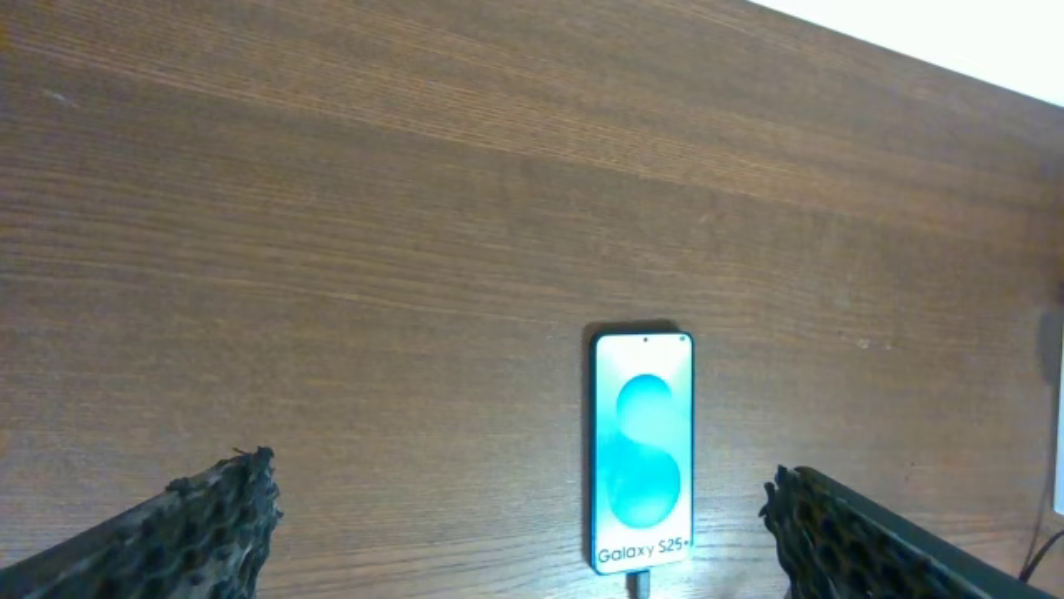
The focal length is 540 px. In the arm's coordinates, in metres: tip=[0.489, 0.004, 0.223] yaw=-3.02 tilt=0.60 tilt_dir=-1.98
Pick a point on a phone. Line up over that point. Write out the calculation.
Phone: at (640, 360)
Where the gripper would land: (400, 377)
Offset right in the picture: about 0.154 m
Offset up in the picture: about 0.008 m
Picture right, in the arm's axes = (cos(yaw), sin(yaw)) = (cos(-3.02), sin(-3.02)) = (-0.993, -0.121)
Picture up, in the arm's axes = (-sin(yaw), cos(yaw)) = (0.121, -0.993)
Move = offset right * picture right + offset up * picture up = 0.154 * (-0.993, -0.121) + 0.008 * (0.121, -0.993) = (-0.152, -0.027) m
Goal = tip + move = (0.489, 0.004) + (-0.152, -0.027) = (0.337, -0.023) m
Length of the move = sqrt((-0.152)^2 + (-0.027)^2) = 0.154 m
Lined up to begin with (within 0.02 m)? 0.154 >= 0.02, so no
